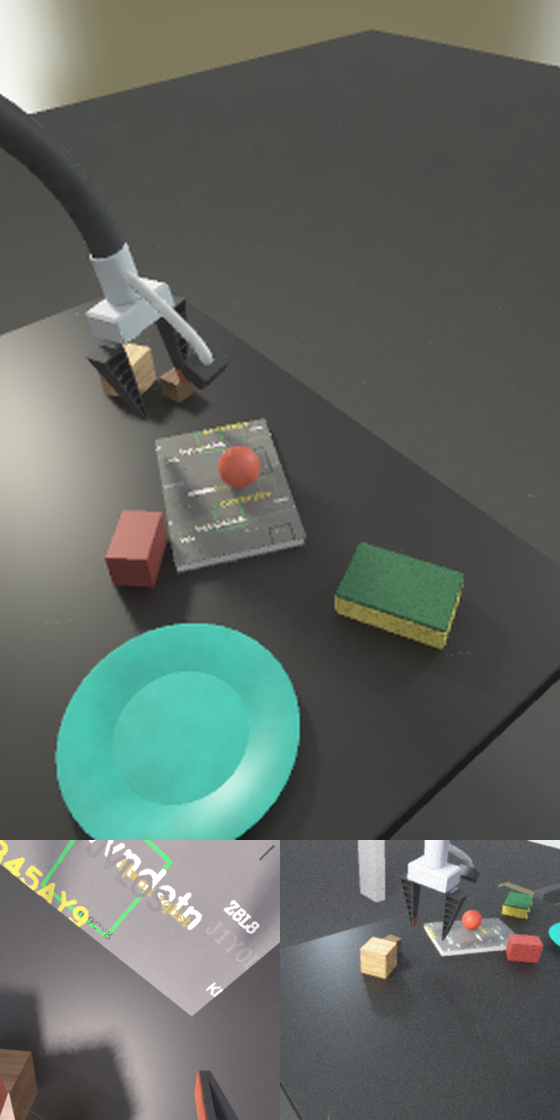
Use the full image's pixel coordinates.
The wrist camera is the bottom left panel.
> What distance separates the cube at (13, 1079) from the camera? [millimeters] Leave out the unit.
183
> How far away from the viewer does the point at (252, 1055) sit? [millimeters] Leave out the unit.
190
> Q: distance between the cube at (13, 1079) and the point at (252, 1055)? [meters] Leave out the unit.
0.126
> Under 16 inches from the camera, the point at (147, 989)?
Yes
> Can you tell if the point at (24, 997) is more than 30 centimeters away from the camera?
No
